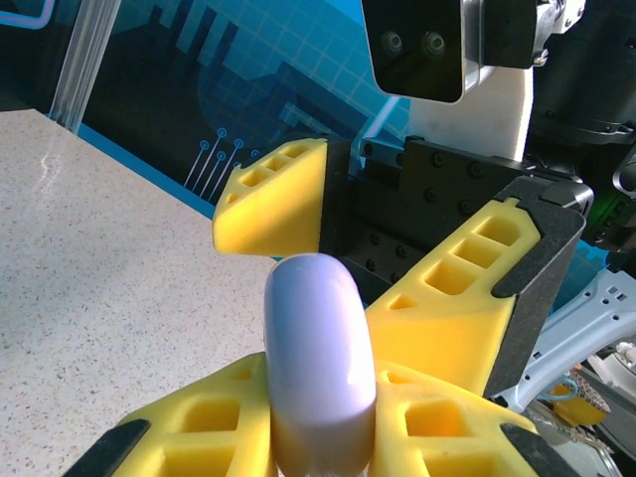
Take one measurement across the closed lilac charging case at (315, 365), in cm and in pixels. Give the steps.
Real size ~ 1.9 cm
Edges: (267, 369), (372, 362)
Size in pixels = sqrt((372 - 267)**2 + (369 - 362)**2) = 105 px
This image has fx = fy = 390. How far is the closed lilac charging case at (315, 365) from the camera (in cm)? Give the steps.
Depth = focal length * real size / size in pixels = 390 * 1.9 / 105 = 7.1 cm
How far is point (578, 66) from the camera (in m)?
0.17
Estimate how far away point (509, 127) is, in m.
0.14
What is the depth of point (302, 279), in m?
0.07
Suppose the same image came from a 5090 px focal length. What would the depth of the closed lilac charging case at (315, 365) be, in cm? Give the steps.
Depth = focal length * real size / size in pixels = 5090 * 1.9 / 105 = 92.1 cm
